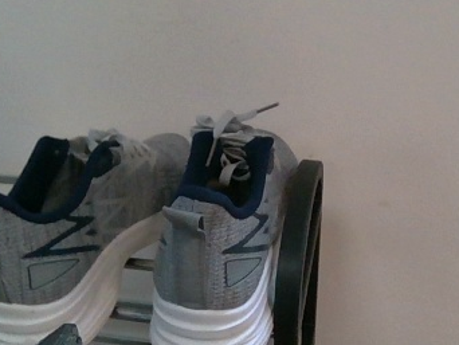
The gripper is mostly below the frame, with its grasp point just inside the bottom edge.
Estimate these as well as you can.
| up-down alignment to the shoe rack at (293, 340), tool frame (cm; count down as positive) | 19.0 |
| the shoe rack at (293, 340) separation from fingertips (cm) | 28.4 |
